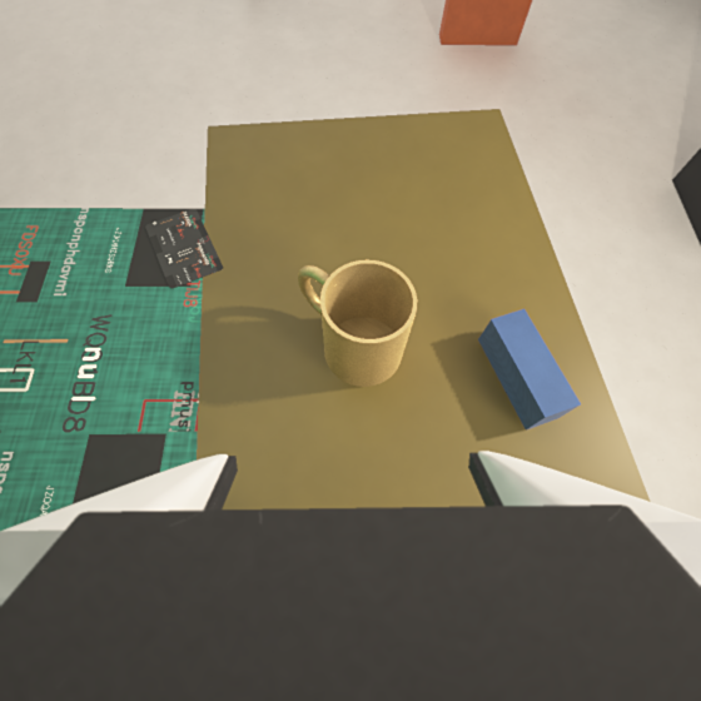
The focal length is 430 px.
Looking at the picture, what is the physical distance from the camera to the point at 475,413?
0.369 m

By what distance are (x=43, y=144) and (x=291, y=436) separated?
6.747ft

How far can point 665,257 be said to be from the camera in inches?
62.50

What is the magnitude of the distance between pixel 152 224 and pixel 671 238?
6.087 feet

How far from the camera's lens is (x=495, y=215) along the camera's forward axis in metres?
0.461

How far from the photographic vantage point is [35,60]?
198.6cm

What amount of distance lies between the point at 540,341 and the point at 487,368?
0.051m

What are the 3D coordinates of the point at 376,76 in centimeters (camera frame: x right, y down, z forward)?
(11.7, -124.9, 198.6)

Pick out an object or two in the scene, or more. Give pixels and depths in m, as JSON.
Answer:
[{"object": "mug", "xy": [364, 314], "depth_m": 0.397}, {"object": "block", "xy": [527, 369], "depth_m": 0.345}, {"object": "card", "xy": [183, 248], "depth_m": 0.434}]

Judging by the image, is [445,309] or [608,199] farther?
[608,199]

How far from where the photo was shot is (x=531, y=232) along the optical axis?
452 millimetres

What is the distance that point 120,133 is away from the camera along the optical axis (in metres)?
1.799

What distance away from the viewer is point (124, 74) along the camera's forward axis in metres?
1.958

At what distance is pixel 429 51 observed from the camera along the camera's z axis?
2073 millimetres

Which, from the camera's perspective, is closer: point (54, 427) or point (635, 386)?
point (54, 427)

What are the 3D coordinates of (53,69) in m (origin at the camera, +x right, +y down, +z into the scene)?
(-1.341, -1.268, 1.962)

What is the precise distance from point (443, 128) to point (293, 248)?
0.806ft

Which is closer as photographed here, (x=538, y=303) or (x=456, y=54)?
(x=538, y=303)
